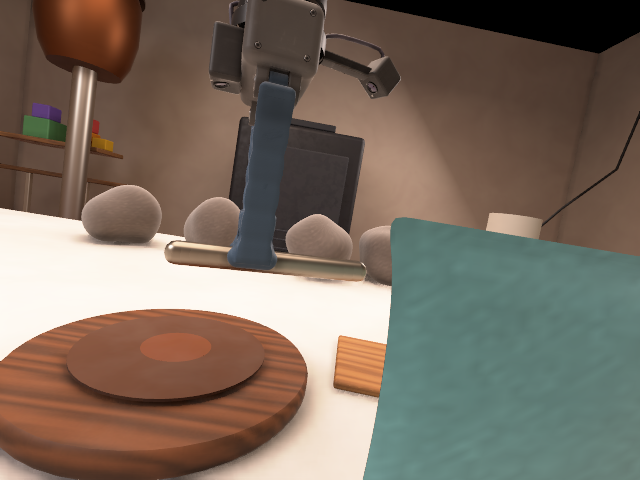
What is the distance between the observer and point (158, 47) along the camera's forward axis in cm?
269.6

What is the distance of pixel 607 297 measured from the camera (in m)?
0.118

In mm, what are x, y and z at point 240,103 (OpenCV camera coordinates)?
(-679, -1166, 2769)

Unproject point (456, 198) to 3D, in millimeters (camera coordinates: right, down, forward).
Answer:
(1237, -376, 2936)

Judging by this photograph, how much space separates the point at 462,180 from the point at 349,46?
152.9 cm

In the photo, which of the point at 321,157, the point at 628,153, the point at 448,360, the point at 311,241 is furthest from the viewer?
the point at 628,153

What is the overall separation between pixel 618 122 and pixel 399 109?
5.632ft

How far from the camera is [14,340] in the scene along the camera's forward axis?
289mm

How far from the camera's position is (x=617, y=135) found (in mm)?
2577

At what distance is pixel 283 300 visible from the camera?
21.63 inches

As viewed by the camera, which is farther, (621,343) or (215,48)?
(215,48)

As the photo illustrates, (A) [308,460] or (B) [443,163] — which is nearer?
(A) [308,460]

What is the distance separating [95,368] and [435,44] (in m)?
3.338

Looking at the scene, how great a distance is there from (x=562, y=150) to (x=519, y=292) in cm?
363.7

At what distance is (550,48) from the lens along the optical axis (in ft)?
9.363

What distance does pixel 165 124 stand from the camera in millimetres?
2754

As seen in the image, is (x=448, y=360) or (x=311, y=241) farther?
(x=311, y=241)

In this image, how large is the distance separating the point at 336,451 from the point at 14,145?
3.646 m

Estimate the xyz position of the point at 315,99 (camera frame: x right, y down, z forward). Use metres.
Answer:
(-0.039, -1.212, 2.796)

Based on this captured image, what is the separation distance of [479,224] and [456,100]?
1123mm

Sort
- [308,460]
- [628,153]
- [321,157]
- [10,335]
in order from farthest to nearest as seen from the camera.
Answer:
[628,153]
[321,157]
[10,335]
[308,460]

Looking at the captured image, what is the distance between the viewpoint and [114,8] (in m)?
1.748

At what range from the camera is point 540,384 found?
0.376ft
